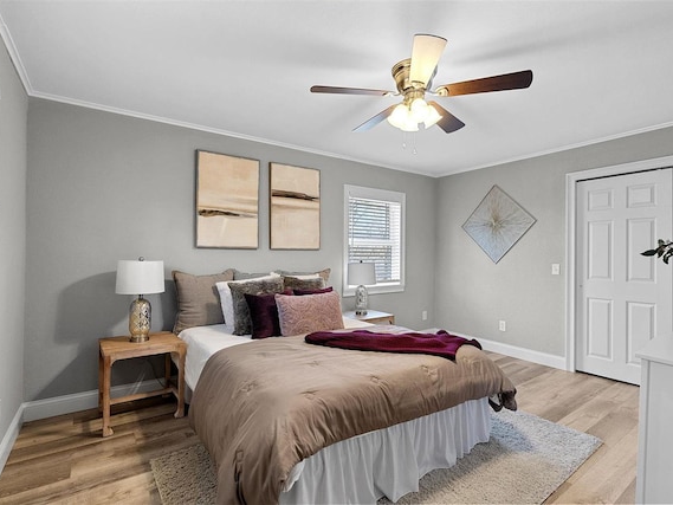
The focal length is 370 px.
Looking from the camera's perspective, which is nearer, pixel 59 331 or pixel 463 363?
pixel 463 363

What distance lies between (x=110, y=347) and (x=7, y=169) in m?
1.32

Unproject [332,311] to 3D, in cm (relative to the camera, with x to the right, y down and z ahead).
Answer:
(-3, 50, 311)

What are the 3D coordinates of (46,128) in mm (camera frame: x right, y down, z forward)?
(-2242, -962, 2869)

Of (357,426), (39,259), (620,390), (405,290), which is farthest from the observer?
(405,290)

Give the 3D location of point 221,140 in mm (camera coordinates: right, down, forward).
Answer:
(-1134, -1114, 3645)

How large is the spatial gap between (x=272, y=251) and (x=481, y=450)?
262cm

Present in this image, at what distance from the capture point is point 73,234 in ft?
9.75

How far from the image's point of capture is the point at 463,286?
16.7 ft

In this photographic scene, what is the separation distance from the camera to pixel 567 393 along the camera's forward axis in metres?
3.36

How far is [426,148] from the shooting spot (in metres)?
4.12

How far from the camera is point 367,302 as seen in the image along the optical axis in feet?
15.1

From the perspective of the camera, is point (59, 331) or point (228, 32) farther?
point (59, 331)

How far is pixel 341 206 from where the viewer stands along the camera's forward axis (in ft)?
14.7

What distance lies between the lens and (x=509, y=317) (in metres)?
4.54

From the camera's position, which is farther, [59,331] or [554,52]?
[59,331]

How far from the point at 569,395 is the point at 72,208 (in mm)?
4563

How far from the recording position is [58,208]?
2913 millimetres

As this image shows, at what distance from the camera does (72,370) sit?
2974mm

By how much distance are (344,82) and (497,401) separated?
2537 mm

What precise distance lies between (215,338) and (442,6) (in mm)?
2597

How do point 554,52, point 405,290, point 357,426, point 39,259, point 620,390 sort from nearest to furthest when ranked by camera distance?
point 357,426, point 554,52, point 39,259, point 620,390, point 405,290

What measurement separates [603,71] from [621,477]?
2511 millimetres
